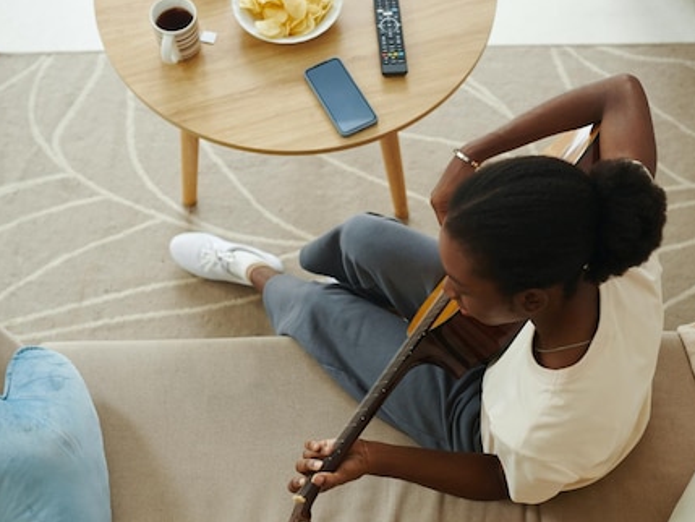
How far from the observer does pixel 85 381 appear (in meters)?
1.49

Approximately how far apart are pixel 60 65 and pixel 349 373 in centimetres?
128

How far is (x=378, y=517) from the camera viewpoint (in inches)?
54.2

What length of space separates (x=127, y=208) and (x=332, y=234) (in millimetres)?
662

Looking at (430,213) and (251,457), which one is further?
(430,213)

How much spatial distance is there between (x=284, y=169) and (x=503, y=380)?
3.49 feet

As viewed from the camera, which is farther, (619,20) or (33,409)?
(619,20)

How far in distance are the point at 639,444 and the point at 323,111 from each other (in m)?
0.80

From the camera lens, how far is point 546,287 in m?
1.00

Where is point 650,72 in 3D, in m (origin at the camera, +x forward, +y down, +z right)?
(2.30, -0.50, 0.81)

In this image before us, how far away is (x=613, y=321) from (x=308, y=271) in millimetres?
850

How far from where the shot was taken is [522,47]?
2319 millimetres

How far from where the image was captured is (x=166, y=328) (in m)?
1.96

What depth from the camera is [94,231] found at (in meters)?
2.07

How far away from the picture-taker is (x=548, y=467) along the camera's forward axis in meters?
1.17

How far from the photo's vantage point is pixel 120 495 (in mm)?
1397

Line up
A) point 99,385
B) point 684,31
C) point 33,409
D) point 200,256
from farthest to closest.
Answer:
point 684,31
point 200,256
point 99,385
point 33,409

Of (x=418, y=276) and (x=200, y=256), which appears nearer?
(x=418, y=276)

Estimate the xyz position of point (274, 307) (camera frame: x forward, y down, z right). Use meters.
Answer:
(1.69, 0.09, -0.14)

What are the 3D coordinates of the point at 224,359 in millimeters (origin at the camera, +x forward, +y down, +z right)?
(1524, 171, -214)

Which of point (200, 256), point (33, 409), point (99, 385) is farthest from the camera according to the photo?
point (200, 256)

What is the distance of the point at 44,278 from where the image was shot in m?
2.00

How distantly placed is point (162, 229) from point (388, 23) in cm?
76
